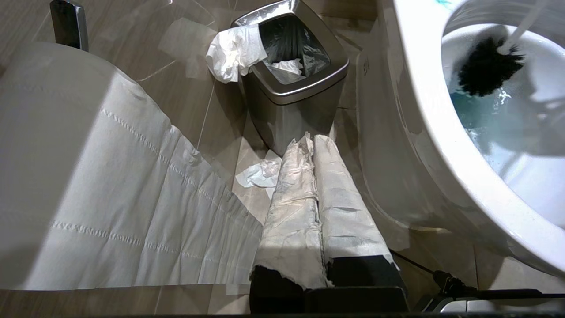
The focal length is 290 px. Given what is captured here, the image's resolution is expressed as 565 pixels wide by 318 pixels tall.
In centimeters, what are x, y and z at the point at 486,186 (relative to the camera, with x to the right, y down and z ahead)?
(22.1, 2.5, 31.1)

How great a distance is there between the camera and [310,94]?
0.539m

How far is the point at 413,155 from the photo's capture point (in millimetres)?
408

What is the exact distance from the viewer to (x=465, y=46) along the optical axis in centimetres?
49.8

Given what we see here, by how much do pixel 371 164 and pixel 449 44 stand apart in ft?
0.989

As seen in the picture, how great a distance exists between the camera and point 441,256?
666mm

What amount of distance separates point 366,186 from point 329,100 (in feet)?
0.879

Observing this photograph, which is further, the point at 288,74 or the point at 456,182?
the point at 288,74

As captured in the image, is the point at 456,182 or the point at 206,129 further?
the point at 206,129

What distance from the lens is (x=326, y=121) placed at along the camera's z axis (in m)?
0.674

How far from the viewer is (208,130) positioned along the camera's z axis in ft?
1.857

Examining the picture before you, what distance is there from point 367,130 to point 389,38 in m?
0.320

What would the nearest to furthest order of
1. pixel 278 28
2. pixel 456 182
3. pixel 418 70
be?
pixel 456 182 → pixel 418 70 → pixel 278 28

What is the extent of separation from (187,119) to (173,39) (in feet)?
0.404

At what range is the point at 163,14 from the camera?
350 millimetres

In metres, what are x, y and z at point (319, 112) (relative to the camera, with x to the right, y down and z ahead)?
(0.077, -0.108, 0.616)

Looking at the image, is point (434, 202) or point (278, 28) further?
point (278, 28)

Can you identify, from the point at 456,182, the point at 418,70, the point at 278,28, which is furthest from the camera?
the point at 278,28

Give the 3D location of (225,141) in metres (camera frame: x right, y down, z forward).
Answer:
(-0.143, -0.051, 0.699)

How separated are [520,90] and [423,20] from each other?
10.57 inches

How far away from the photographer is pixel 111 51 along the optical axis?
27.1 cm

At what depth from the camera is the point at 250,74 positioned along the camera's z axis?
1.824 feet

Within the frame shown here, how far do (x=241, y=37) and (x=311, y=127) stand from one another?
0.243 m
